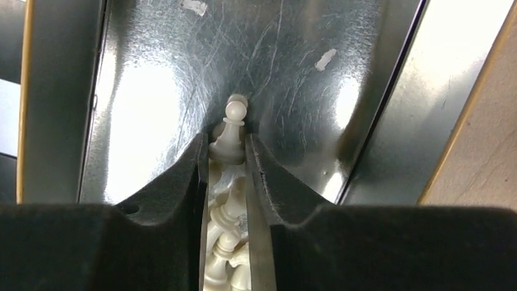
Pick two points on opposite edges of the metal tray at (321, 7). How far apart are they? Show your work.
Actual size ≈ 12.2 cm
Opposite edges: (31, 50), (487, 51)
Apparent size = sqrt((487 - 31)^2 + (51 - 50)^2) = 456 px
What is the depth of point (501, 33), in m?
0.089
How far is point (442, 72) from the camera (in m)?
0.112
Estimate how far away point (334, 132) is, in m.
0.149
